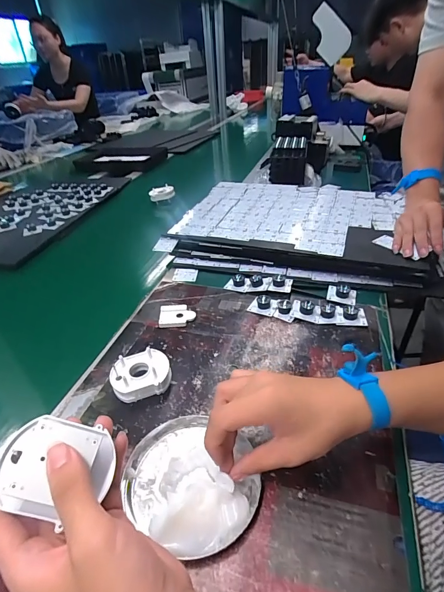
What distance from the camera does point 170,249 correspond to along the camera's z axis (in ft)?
2.220

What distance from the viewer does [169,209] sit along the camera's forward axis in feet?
3.235

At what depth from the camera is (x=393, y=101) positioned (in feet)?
4.306

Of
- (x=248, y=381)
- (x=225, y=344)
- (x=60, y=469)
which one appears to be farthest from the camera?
(x=225, y=344)

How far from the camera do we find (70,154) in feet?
5.396

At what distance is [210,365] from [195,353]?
0.032m

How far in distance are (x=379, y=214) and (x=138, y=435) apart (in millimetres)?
637

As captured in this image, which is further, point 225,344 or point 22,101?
point 22,101

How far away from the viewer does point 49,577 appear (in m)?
0.183

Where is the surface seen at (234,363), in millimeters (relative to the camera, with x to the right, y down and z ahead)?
(17, 90, 450)

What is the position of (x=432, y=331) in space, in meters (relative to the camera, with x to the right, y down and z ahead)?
(0.629, 0.108, 1.020)

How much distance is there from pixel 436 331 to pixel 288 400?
921 millimetres

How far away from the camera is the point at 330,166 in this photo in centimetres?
122.8

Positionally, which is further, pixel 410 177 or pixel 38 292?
pixel 38 292

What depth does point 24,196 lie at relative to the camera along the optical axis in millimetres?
1017

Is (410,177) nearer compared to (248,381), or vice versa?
(248,381)

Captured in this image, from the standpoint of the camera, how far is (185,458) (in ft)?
1.149

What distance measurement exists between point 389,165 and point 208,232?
1547mm

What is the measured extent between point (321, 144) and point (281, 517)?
1.183 m

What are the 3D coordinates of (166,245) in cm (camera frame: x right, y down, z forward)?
(-11.0, -10.1, 67.8)

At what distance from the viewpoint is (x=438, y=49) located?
25.46 inches

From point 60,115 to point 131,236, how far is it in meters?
1.633

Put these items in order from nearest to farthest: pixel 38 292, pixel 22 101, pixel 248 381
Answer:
pixel 248 381 < pixel 38 292 < pixel 22 101
